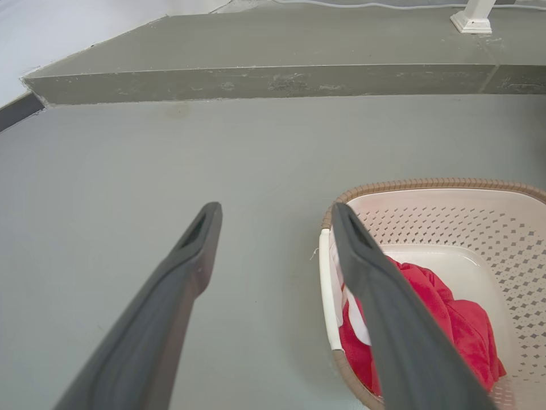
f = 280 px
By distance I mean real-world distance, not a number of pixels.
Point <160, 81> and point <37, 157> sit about 301 millimeters from each other.
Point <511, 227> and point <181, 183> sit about 500 millimeters from each other.
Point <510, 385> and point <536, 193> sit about 215 millimeters from each other.
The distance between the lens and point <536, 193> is 315 millimeters.
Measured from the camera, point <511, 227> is 349 millimeters away.
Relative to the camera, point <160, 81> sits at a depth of 578 millimeters.
